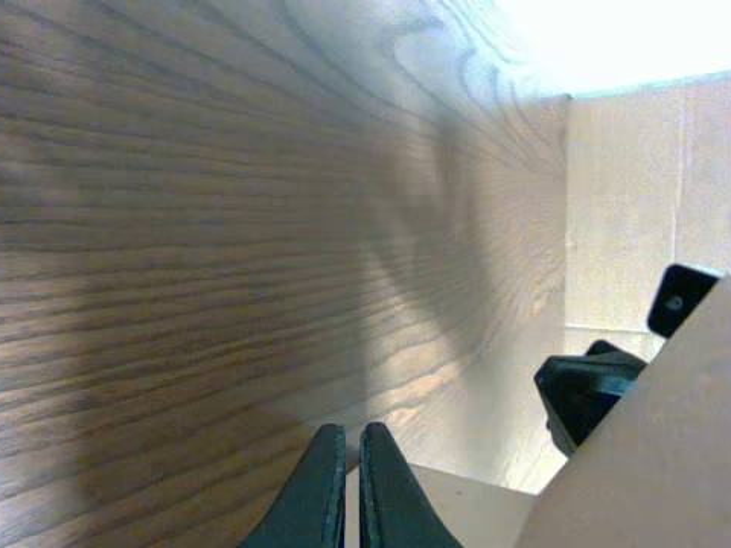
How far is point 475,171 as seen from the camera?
1.515ft

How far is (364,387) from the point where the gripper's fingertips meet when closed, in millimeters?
203

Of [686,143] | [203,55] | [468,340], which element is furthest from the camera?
[686,143]

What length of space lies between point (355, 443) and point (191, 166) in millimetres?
185

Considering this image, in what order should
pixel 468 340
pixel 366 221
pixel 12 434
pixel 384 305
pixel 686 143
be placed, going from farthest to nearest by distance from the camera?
pixel 686 143
pixel 468 340
pixel 384 305
pixel 366 221
pixel 12 434

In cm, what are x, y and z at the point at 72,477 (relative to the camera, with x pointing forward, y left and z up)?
(14.4, 8.8, -6.1)

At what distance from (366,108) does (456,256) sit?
0.582 ft

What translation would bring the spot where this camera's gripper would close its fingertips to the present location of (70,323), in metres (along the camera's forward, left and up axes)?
(0.048, 0.083, 0.019)

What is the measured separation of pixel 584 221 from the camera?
89.0 cm

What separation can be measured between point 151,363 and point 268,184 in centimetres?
9.1

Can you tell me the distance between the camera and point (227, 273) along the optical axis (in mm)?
196

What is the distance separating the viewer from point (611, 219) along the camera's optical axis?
0.87 meters

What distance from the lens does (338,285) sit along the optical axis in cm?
26.6

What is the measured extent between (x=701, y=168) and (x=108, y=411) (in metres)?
0.92

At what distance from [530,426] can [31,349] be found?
68.9cm

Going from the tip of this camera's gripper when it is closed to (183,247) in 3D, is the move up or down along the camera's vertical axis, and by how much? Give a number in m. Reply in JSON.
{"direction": "up", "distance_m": 0.044}

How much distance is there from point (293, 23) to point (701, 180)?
810 mm

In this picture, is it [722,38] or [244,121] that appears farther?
[722,38]

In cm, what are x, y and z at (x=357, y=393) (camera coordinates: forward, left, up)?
(28.8, 0.5, -7.0)

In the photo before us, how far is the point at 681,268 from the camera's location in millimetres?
281

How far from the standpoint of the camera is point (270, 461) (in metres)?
0.22

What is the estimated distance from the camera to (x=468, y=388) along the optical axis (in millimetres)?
466

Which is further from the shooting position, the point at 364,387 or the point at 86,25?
the point at 364,387

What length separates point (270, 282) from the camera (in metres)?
0.22

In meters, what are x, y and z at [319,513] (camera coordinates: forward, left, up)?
(0.063, 0.006, -0.031)

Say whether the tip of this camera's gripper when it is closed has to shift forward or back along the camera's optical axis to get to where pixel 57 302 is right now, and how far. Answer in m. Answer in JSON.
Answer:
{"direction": "forward", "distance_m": 0.044}

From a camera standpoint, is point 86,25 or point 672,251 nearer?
point 86,25
